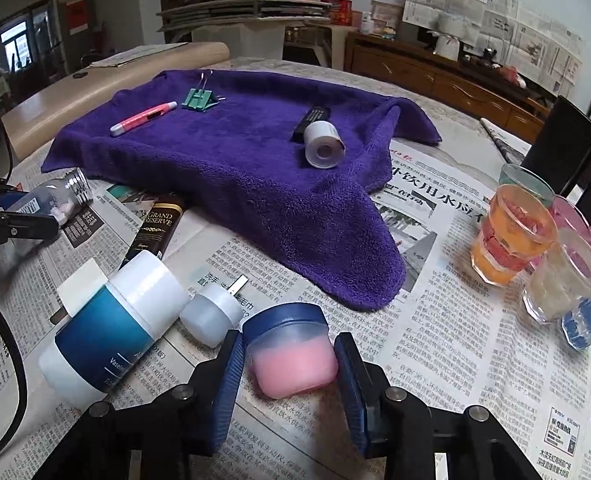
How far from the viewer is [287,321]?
4.22 inches

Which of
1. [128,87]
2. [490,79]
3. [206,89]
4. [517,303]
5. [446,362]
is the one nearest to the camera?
[446,362]

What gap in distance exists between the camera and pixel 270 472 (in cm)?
8.4

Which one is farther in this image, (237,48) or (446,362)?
(237,48)

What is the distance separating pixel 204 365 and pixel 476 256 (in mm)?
170

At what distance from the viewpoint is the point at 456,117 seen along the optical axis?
368 mm

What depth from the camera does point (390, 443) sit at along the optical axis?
57mm

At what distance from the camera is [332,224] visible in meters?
0.14

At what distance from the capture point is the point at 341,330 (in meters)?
0.13

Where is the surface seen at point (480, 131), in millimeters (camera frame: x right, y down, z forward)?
(282, -173, 347)

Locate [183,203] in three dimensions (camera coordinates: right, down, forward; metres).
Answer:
(-0.074, -0.025, 0.178)

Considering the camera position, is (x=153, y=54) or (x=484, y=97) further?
(x=484, y=97)

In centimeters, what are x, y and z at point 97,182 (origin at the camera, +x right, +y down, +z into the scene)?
(-17.9, -5.8, 21.0)

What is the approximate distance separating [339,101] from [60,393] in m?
0.33

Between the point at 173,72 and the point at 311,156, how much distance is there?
0.30 metres

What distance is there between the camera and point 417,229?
18.0 centimetres

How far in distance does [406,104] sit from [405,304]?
20.8 cm

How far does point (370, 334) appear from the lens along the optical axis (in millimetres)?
128

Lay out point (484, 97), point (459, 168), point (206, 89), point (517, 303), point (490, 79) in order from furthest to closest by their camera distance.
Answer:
1. point (484, 97)
2. point (490, 79)
3. point (206, 89)
4. point (459, 168)
5. point (517, 303)

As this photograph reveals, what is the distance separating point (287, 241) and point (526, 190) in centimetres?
15.8

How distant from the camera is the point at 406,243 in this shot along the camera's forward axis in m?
0.17

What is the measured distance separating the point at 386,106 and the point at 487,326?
0.695ft

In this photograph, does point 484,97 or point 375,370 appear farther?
point 484,97
